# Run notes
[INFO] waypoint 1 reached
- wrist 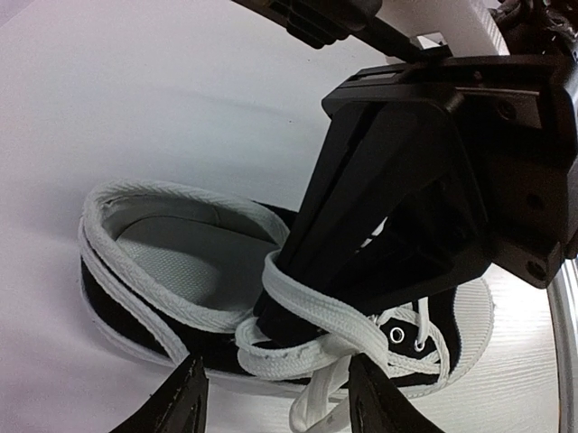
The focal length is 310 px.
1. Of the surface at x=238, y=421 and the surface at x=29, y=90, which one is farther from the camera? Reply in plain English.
The surface at x=29, y=90, it's more distant.
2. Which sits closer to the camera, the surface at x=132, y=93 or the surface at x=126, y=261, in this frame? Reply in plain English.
Should be the surface at x=126, y=261.
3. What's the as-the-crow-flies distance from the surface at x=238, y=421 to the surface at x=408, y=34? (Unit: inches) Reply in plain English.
Close to 7.3 in.
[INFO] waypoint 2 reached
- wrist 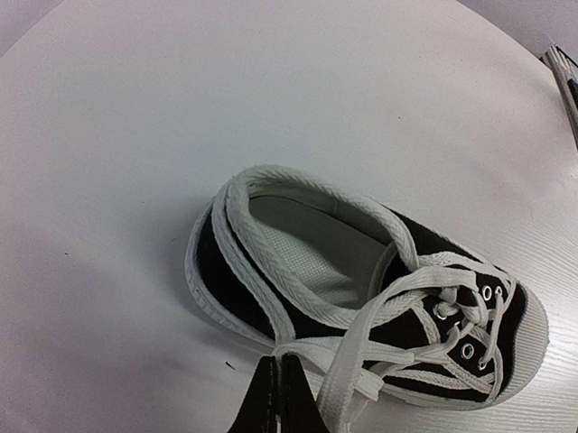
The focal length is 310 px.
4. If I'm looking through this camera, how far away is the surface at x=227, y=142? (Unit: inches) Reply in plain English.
Roughly 7.9 in from the viewpoint.
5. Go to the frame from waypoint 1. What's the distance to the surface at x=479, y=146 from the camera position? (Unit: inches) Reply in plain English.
Roughly 2.8 in from the viewpoint.
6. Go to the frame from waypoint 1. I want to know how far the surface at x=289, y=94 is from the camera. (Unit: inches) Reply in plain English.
Roughly 10.6 in from the viewpoint.
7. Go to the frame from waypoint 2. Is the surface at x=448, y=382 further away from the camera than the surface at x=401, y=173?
No.
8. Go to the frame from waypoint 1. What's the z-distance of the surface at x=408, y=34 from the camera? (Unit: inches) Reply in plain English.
3.1 in, roughly.
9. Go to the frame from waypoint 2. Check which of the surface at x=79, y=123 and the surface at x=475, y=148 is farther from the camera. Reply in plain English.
The surface at x=475, y=148, I'd say.
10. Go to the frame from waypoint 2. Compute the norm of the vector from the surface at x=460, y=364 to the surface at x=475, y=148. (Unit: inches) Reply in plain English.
Close to 7.9 in.
